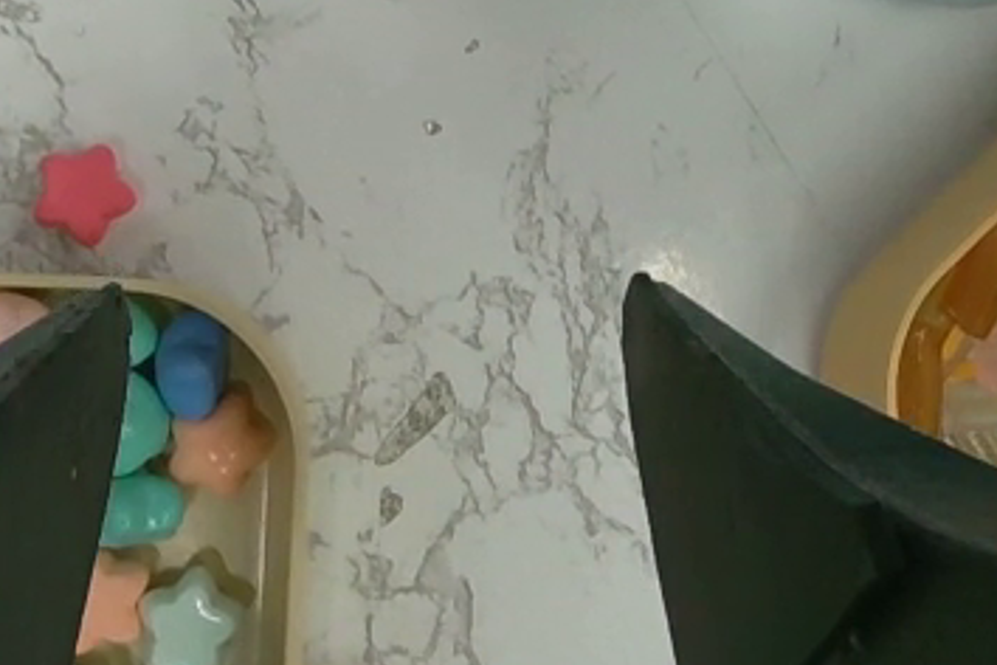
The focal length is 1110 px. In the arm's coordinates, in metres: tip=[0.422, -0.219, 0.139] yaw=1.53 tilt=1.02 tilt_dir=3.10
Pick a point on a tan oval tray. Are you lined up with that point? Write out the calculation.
Tan oval tray: pixel (252, 531)
Where the gripper would land, going straight down: (377, 322)
Error right in the picture ≈ -0.029 m
Error up in the picture ≈ -0.048 m
Picture right, in the arm's axes = (cos(yaw), sin(yaw)) = (cos(1.53), sin(1.53)) = (0.041, 0.999)
Picture up, in the arm's axes = (-sin(yaw), cos(yaw)) = (-0.999, 0.041)
Move = error right × picture right + error up × picture up = -0.029 × (0.041, 0.999) + (-0.048) × (-0.999, 0.041) = (0.047, -0.031) m
Target = tip + move = (0.422, -0.219) + (0.047, -0.031) = (0.469, -0.250) m
Length of the move = √(0.047² + (-0.031)²) = 0.056 m
Lined up (within 0.02 m)? 0.056 ≥ 0.02, so no
